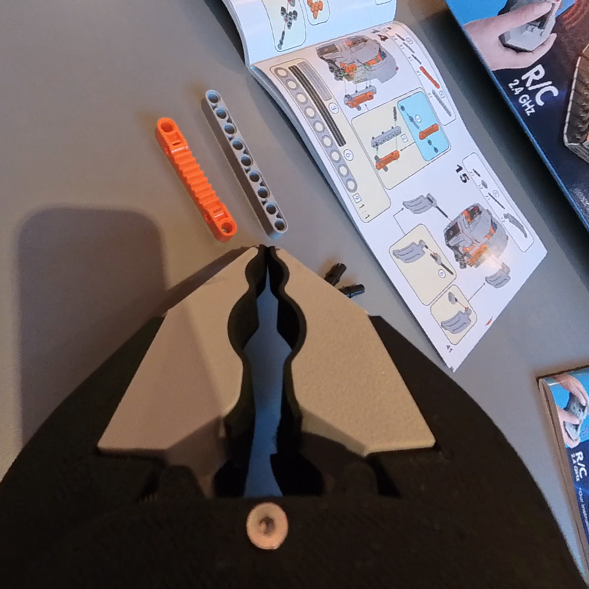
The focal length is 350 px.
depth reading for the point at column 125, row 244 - 5 inches.
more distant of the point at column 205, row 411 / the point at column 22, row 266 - The point at column 22, row 266.
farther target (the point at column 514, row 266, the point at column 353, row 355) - The point at column 514, row 266.
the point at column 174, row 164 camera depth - 6 inches.
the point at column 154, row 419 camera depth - 3 inches.
